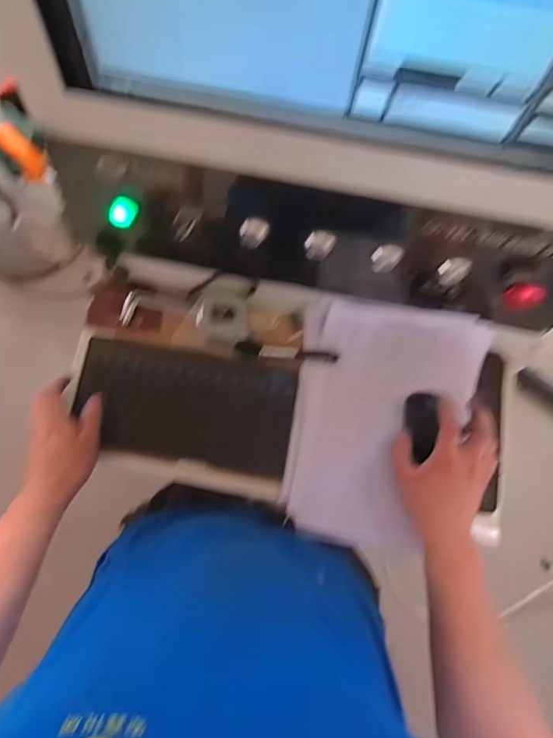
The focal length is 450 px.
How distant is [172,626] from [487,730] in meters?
0.293

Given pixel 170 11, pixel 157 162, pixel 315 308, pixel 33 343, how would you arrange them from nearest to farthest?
1. pixel 170 11
2. pixel 157 162
3. pixel 315 308
4. pixel 33 343

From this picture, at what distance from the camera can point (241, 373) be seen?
583 millimetres

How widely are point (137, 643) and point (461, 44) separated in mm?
536

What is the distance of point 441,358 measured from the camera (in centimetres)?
58.6

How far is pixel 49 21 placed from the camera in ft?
1.082

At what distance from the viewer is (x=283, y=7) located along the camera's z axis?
12.13 inches

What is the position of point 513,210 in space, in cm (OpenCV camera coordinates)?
(22.2, -15.1, 40.9)

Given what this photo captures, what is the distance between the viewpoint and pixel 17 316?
5.371ft

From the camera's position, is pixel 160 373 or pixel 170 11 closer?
pixel 170 11

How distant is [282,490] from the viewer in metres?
0.587

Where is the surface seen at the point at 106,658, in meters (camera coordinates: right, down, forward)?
(-0.137, 0.229, 0.380)

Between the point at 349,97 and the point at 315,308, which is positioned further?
the point at 315,308

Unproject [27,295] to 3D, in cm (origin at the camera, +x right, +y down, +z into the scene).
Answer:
(-90.4, -27.5, 158.5)

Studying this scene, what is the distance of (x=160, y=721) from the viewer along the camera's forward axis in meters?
0.380

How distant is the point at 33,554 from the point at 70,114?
0.443 m

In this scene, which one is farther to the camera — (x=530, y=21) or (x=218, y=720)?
(x=218, y=720)

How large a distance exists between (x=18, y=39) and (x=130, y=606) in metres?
0.494

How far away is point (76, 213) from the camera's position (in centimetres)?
52.0

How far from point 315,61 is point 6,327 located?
1.698 m

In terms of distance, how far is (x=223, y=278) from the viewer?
1.866 feet

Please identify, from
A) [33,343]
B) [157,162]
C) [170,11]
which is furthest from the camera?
[33,343]

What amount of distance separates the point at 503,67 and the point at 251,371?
0.405 metres
